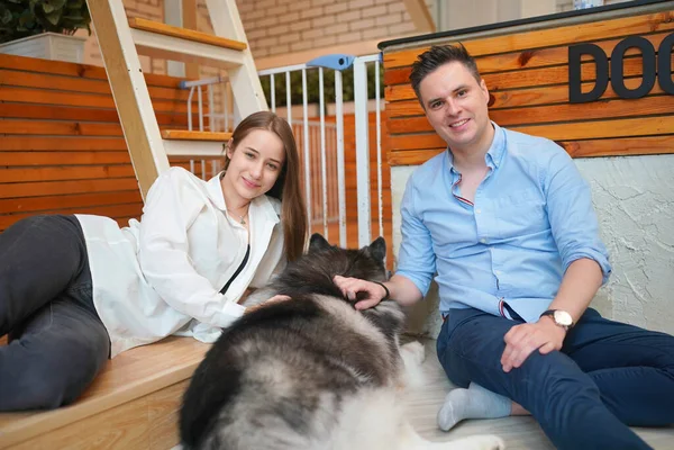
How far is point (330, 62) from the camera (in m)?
2.611
